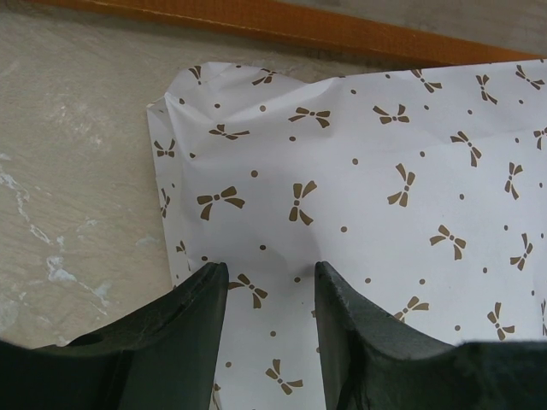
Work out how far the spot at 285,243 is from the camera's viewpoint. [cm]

Roughly 15.1 centimeters.

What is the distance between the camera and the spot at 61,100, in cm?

I'd estimate 19.7 centimeters.

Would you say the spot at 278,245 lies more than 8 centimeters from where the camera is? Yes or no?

Yes.

